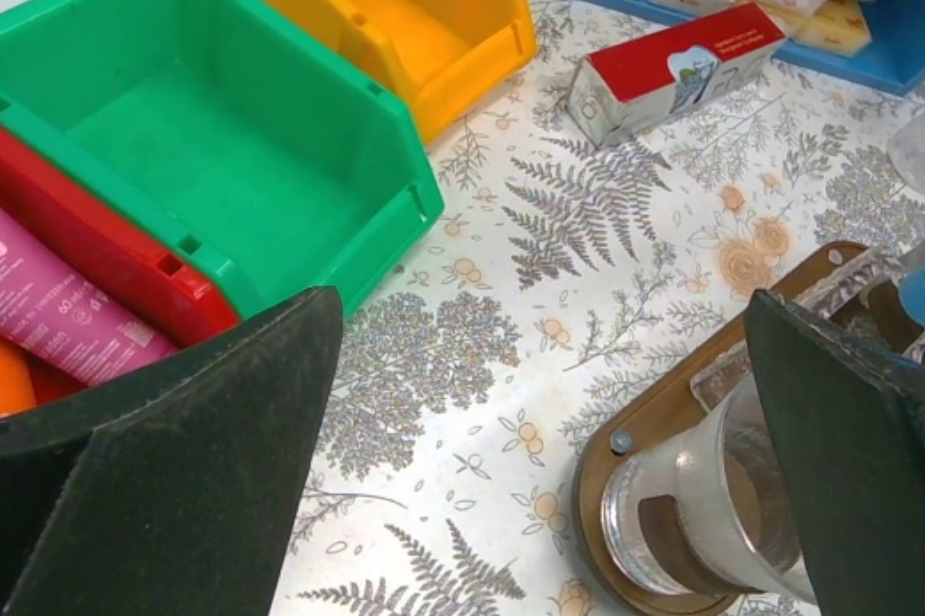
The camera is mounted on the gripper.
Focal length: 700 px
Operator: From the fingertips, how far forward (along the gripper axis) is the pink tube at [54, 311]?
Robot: 2.2 inches.
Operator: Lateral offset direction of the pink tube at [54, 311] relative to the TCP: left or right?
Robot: Left.
